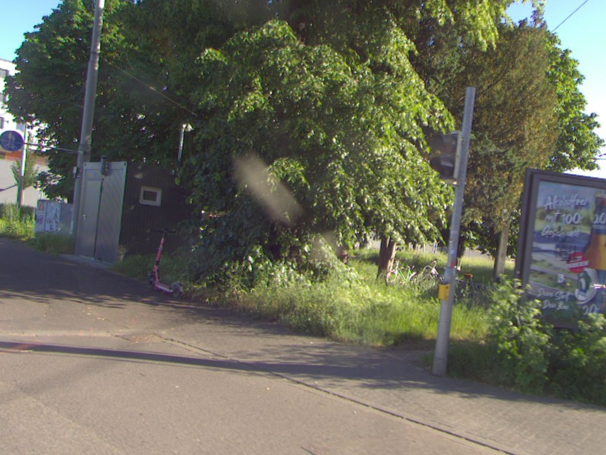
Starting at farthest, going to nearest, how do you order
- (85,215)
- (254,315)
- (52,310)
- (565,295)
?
(85,215) > (254,315) > (52,310) > (565,295)

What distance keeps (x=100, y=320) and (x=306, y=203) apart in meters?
4.44

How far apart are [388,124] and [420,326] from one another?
10.7ft

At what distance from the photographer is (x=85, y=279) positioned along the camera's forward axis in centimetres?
1214

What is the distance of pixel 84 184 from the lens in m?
16.7

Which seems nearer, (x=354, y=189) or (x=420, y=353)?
(x=420, y=353)

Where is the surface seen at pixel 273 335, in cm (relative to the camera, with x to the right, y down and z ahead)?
(-41, 152, 813)

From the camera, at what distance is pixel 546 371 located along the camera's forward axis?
6083 mm

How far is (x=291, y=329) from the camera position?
8.58 metres

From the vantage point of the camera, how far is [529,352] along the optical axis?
20.6ft

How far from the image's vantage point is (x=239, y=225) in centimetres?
1100

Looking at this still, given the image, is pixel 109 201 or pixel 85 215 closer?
pixel 109 201

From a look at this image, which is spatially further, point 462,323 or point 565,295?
point 462,323

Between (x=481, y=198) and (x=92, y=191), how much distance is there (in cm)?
1063

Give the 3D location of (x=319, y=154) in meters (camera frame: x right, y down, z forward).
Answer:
(0.32, -1.23, 9.86)

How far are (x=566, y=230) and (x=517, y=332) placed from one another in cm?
141

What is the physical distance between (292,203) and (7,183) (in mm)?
72846

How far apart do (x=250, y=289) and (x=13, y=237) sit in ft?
44.1

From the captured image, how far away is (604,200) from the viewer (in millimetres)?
6674

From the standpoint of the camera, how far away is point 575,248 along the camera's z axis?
6675mm

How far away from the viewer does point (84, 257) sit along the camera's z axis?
16.3 meters

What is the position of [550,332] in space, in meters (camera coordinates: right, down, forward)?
(3.00, 1.23, 6.31)

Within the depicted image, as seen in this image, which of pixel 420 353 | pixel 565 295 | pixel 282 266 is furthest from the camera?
pixel 282 266
